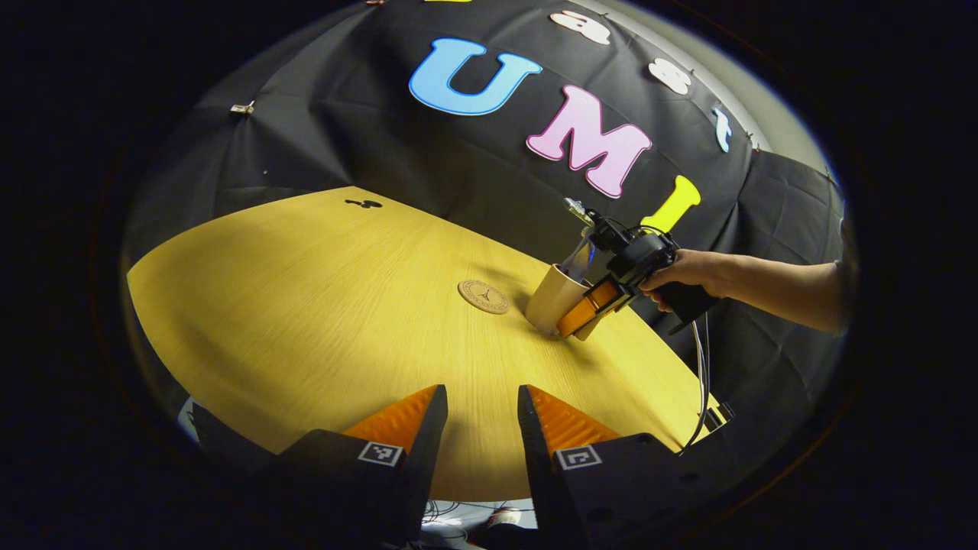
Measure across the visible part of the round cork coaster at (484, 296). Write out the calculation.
Real span ≈ 9.2 cm
Opposite edges: (459, 283), (508, 310)
Apparent span = √((508 − 459)² + (310 − 283)²) = 56 px
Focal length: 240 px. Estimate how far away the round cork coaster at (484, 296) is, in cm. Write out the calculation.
Distance = focal length × real span ÷ apparent span = 240 × 9.2 ÷ 56 = 39.4 cm
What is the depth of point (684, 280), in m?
0.225
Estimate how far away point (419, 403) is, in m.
0.117
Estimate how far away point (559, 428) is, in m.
0.094
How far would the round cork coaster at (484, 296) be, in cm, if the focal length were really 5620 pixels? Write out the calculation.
Distance = focal length × real span ÷ apparent span = 5620 × 9.2 ÷ 56 = 923.3 cm
